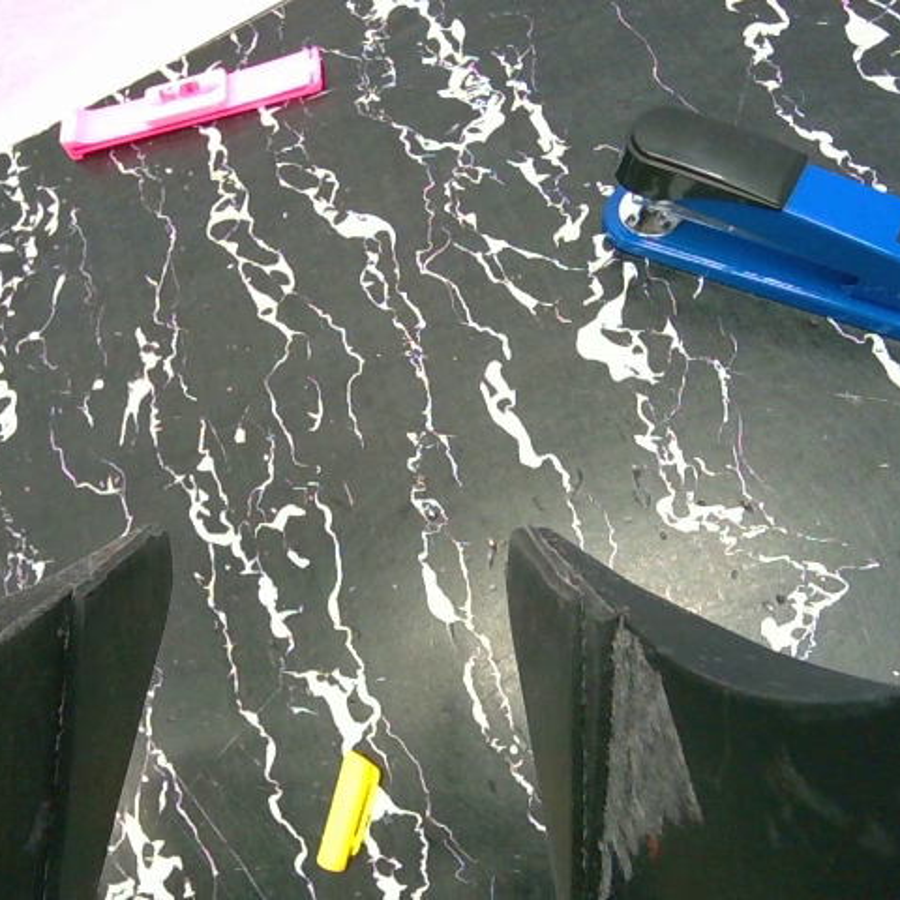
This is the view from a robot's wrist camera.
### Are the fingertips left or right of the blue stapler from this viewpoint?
left

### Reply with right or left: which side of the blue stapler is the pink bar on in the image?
left

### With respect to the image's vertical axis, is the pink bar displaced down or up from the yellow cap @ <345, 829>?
up

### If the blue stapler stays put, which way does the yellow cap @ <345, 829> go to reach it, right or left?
right

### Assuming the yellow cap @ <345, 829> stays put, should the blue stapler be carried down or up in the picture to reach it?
down

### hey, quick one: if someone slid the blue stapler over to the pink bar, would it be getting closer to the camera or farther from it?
farther

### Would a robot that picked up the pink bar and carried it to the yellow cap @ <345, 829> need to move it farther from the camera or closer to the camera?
closer

